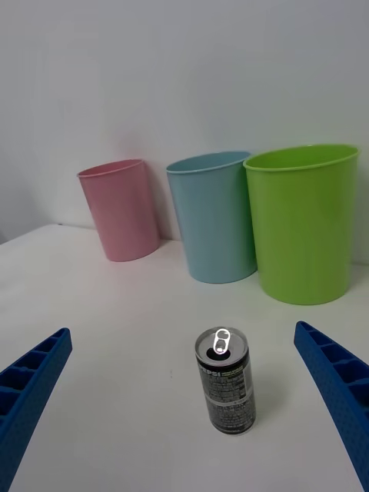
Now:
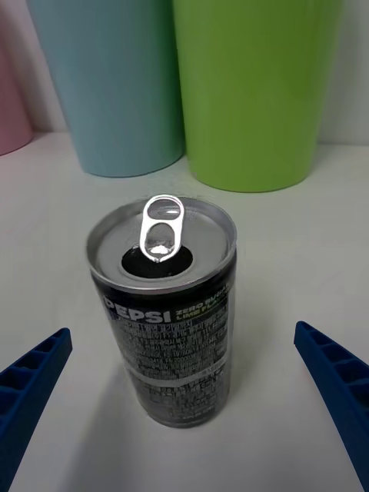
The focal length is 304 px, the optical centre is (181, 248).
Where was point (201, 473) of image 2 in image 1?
[233, 454]
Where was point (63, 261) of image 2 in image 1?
[176, 338]
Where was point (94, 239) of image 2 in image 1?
[197, 342]
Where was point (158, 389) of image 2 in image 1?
[216, 406]
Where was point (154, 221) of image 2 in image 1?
[219, 338]
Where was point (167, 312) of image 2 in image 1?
[219, 372]
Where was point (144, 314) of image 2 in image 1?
[211, 372]
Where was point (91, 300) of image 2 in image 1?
[190, 364]
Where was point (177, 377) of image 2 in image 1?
[224, 401]
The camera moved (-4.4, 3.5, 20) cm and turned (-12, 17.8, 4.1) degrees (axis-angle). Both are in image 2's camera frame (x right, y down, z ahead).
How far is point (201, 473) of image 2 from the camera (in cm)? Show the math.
In image 1: (233, 454)
Lens distortion: too large to triangulate
Depth by eye ≈ 13.4 cm
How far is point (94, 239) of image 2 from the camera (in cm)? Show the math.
In image 1: (197, 342)
Lens distortion: small
Corrected for the turn = (197, 342) rotated by (12, -17.8, -4.1) degrees = (106, 279)
Parallax in y = 279 − 239 = 40 px
Pixels from centre = 279 − 248 = 31 px
Depth = (focal length × move down − pixels from centre × move ahead) / parallax = (304 × 3.5 − 31 × 20) / 40 = (1064 − 620) / 40 = 444 / 40 = 11.1 cm
